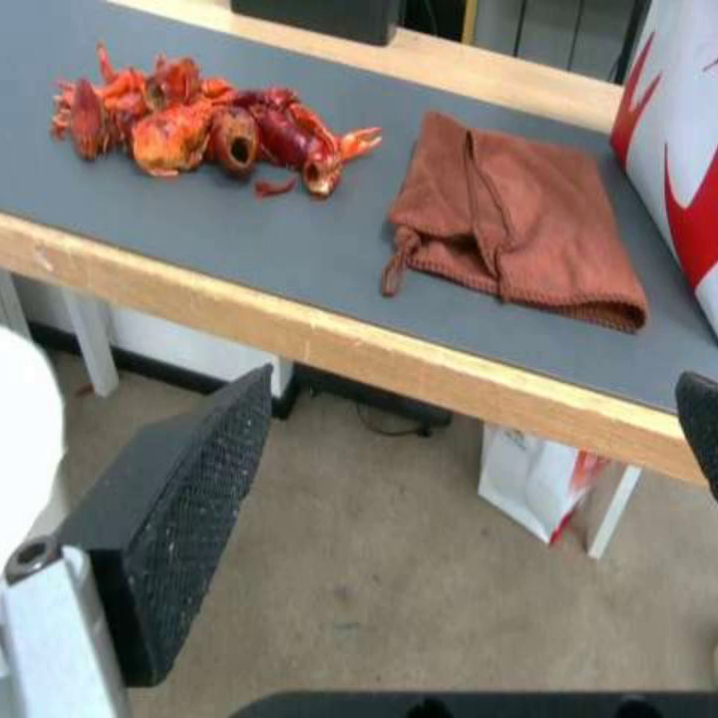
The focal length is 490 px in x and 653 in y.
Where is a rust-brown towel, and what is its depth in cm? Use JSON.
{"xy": [498, 212], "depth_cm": 33.0}
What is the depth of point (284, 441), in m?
1.199
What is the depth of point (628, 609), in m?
1.039
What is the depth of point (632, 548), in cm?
113.6
